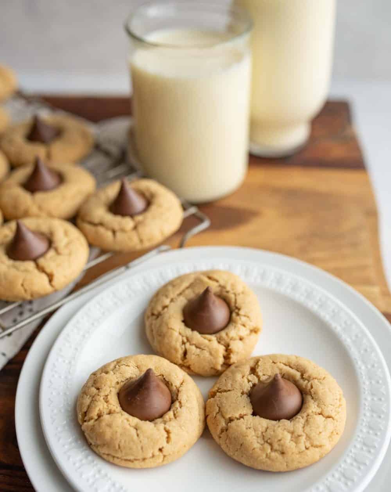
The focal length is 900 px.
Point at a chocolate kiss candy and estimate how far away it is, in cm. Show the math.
Position in the image: (145, 397)
Edges: (118, 395), (171, 398)
Size in the image = √((171 − 118)² + (398 − 395)²) = 53 px
Physical size ≈ 2.3 cm
Depth = focal length × physical size ÷ size in the image = 900 × 2.3 ÷ 53 = 39.1 cm
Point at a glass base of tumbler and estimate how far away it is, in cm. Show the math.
Position in the image: (278, 140)
Edges: (249, 145), (309, 135)
Size in the image = √((309 − 249)² + (145 − 135)²) = 61 px
Physical size ≈ 3.9 cm
Depth = focal length × physical size ÷ size in the image = 900 × 3.9 ÷ 61 = 57.5 cm
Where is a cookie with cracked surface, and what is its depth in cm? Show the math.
Position in the image: (282, 433)
Edges: (206, 413), (346, 415)
Size in the image = √((346 − 206)² + (415 − 413)²) = 140 px
Physical size ≈ 5.9 cm
Depth = focal length × physical size ÷ size in the image = 900 × 5.9 ÷ 140 = 37.9 cm
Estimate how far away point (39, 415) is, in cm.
39.6
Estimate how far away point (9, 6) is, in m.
0.68
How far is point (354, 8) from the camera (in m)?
0.66
